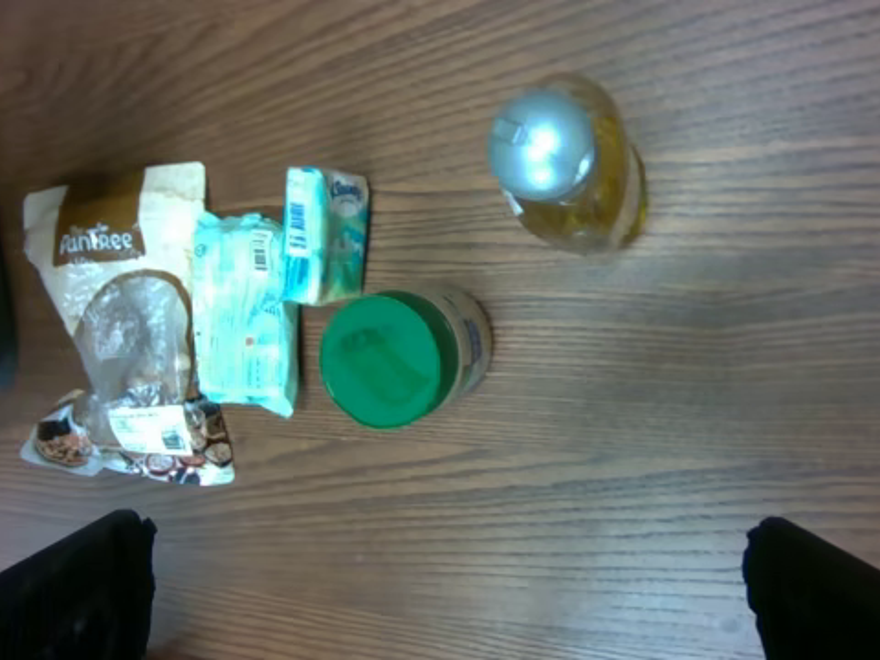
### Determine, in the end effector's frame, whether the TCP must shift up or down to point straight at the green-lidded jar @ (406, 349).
down

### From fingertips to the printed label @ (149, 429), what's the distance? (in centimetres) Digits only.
38

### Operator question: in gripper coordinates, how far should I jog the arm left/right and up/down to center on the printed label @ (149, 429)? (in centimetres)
left: 22, then down: 16

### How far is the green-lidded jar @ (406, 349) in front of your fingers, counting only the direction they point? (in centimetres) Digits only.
18

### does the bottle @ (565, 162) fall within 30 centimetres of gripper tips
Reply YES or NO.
YES

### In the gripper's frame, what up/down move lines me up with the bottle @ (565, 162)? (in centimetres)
up: 4

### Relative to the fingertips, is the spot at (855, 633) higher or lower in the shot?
lower

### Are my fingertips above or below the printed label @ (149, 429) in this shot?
below

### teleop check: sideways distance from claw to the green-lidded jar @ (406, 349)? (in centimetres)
left: 3

